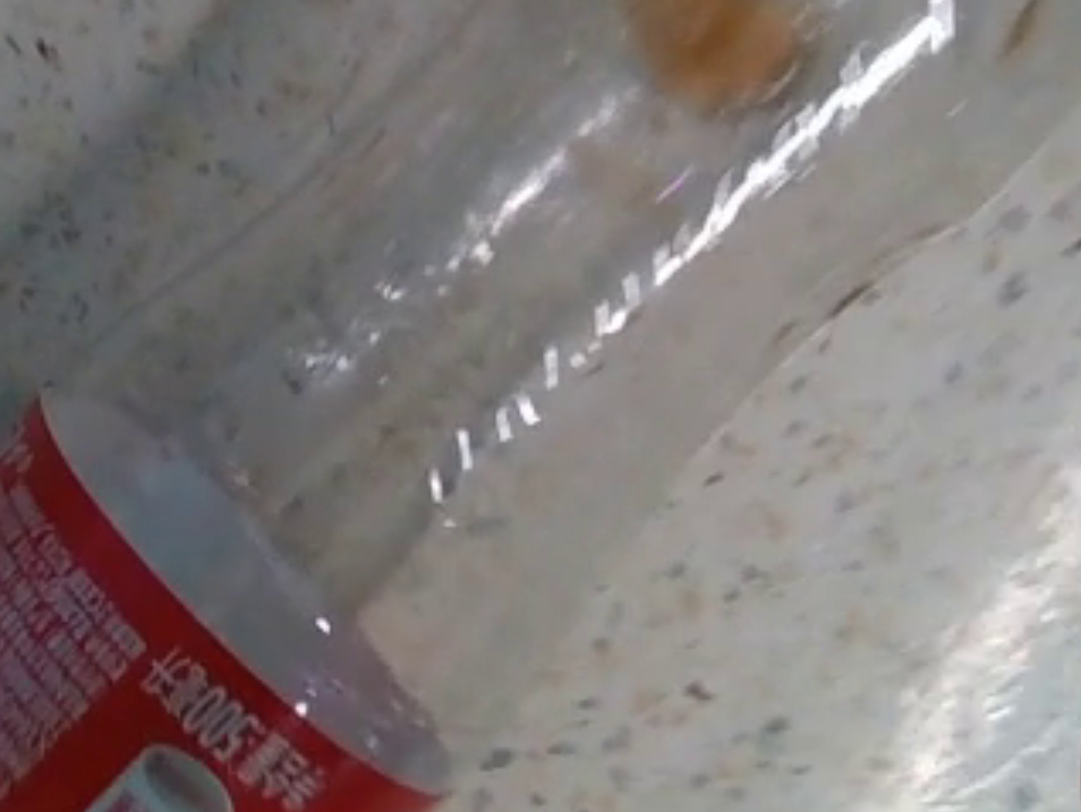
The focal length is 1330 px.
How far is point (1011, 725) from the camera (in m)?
0.183
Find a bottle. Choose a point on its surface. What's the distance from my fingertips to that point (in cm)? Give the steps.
Where the fingertips would meet: pixel (429, 728), depth ≈ 9.3 cm
Bottle: pixel (256, 582), depth ≈ 12.8 cm
Ahead = object depth - fingertip depth = 12.8 - 9.3 = 3.5 cm
Right of the fingertips ≈ -1.6 cm
Down from the fingertips ≈ -0.1 cm
Distance = √(ahead² + right² + down²) = √(3.5² + (-1.6)² + (-0.1)²) = 3.8 cm
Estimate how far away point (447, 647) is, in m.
0.180
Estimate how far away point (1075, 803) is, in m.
0.183
